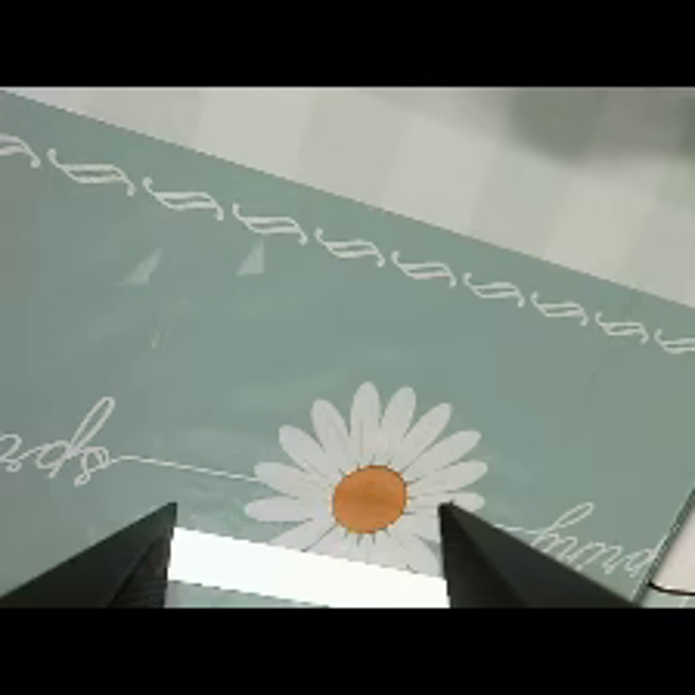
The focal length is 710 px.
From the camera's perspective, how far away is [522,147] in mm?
305

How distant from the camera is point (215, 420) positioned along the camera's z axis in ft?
1.065

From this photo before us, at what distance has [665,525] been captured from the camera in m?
0.400

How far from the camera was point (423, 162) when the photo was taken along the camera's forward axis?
0.981ft

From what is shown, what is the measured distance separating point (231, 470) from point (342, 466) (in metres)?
0.055

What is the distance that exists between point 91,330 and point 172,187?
0.068 metres

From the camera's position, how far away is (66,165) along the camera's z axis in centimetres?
27.1

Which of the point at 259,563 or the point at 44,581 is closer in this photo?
the point at 44,581

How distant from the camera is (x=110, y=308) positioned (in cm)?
29.5

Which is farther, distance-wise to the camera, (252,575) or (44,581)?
(252,575)

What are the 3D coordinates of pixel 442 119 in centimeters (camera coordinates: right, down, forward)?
(5.8, -11.0, 29.4)

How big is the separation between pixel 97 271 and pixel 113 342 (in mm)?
31

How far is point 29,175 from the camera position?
0.884 feet

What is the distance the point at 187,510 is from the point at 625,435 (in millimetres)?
228

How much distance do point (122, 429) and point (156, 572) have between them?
152mm

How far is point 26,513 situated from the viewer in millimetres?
324

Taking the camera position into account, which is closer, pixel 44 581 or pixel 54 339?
pixel 44 581

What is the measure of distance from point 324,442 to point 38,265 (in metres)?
0.149

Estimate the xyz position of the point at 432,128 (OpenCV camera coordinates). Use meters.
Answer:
(0.054, -0.107, 0.295)

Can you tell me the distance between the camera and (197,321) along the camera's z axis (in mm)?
305

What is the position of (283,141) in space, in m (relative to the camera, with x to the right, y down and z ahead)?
(-0.007, -0.098, 0.285)
